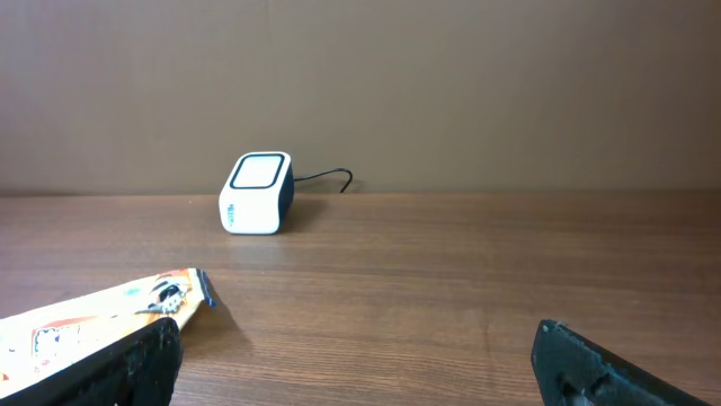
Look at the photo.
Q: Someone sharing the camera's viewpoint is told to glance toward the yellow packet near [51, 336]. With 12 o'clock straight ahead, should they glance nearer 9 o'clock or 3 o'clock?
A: 9 o'clock
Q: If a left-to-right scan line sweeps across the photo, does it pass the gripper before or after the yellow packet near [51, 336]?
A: after
